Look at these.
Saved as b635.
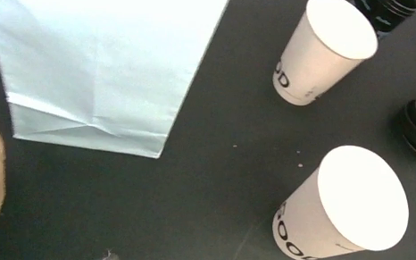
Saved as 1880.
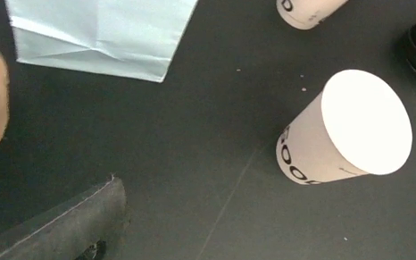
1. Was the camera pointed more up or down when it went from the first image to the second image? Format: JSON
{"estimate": "down"}
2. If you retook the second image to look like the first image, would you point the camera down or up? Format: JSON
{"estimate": "up"}
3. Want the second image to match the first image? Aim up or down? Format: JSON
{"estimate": "up"}
